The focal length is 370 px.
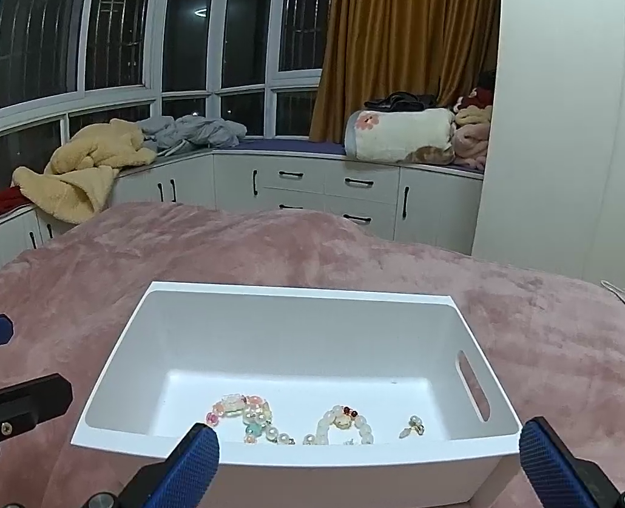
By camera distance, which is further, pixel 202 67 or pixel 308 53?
pixel 202 67

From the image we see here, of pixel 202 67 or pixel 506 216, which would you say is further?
pixel 202 67

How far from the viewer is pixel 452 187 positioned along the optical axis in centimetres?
141.3

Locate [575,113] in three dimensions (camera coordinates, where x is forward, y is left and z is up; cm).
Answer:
(84.2, -73.7, 45.4)

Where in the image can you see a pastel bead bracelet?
(244, 414)

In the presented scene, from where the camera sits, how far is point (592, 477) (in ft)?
0.184

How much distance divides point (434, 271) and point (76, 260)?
72.6 cm

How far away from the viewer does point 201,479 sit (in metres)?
0.090

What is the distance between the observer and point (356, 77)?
1880 mm

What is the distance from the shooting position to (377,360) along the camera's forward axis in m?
0.357

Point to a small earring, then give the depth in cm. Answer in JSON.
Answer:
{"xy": [411, 428], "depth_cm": 30.5}

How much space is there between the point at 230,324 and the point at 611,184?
3.725 feet

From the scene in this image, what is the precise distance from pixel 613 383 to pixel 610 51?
1.008 m

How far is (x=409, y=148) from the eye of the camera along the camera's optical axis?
1425 mm

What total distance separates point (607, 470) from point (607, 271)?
3.251ft

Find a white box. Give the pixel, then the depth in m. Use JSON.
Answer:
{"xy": [346, 484], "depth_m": 0.197}

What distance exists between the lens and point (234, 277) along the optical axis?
0.493m

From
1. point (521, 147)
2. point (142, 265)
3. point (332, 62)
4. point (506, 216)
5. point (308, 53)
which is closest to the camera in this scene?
point (142, 265)

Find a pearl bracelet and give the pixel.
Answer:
(343, 425)

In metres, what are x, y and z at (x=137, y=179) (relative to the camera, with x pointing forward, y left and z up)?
(1.582, 0.817, 0.369)

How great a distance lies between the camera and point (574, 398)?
0.308m
